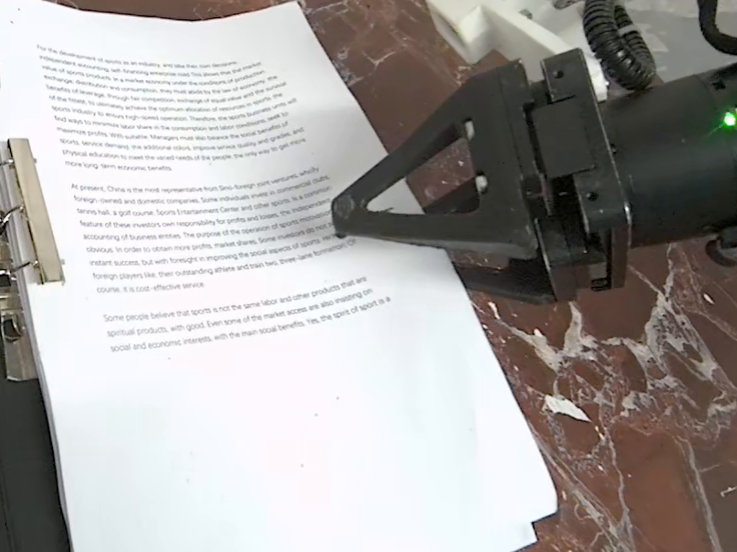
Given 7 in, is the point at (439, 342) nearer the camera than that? Nope.
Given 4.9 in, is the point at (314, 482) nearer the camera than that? Nope.
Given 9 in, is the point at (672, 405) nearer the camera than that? Nope.
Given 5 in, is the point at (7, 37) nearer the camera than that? Nope.
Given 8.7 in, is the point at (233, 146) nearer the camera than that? Nope.
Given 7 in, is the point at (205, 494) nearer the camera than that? Nope.
